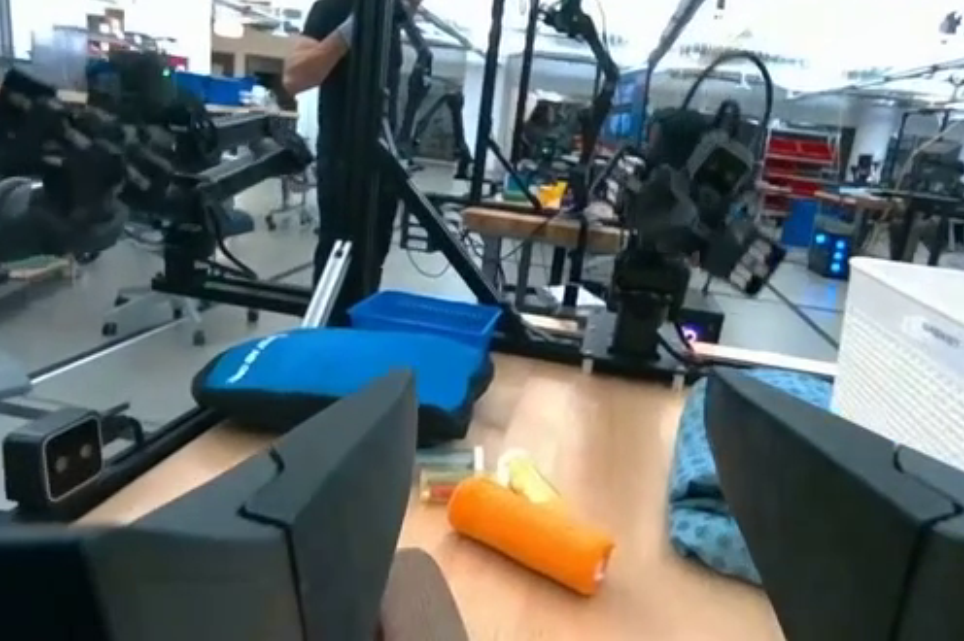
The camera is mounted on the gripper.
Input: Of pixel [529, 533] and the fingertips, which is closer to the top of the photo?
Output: The fingertips
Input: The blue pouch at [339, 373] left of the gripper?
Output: Yes
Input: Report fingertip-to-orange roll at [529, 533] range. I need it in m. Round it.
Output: 0.31
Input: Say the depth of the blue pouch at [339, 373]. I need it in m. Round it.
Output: 0.52
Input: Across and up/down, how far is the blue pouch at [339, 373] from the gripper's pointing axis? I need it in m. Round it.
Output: left by 0.15 and down by 0.19
